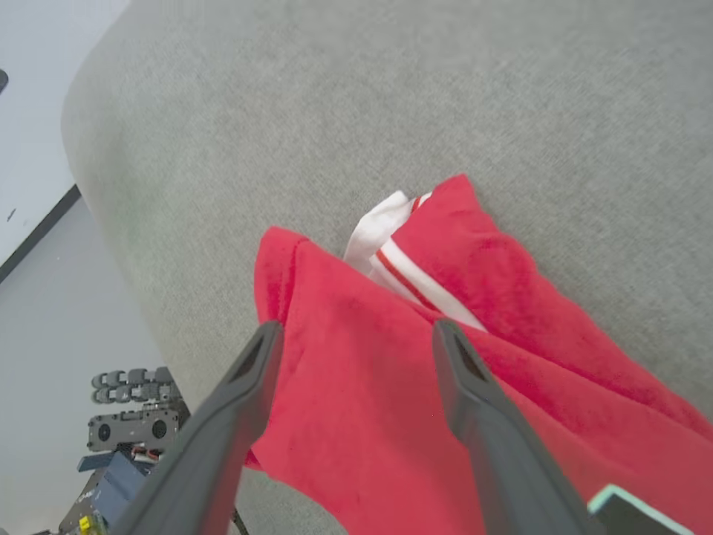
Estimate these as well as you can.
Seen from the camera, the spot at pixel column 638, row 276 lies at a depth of 16.4 centimeters.
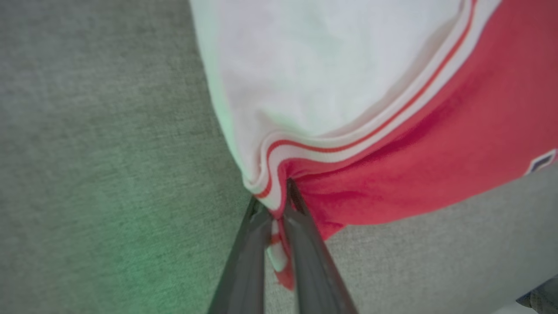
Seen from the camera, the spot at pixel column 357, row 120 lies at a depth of 7.8 centimeters.
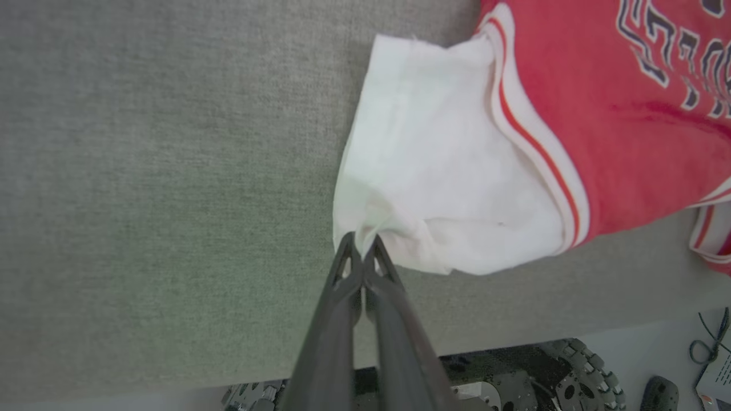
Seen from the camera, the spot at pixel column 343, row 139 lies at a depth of 11.1 centimeters.
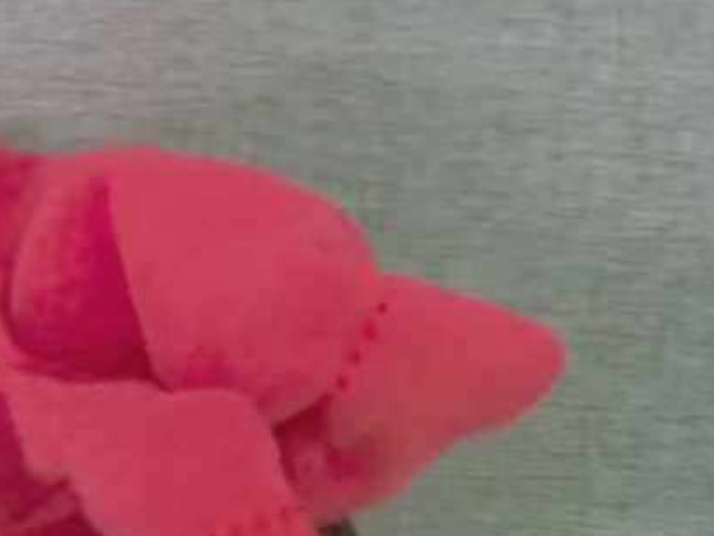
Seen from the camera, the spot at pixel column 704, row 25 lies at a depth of 15.5 centimeters.
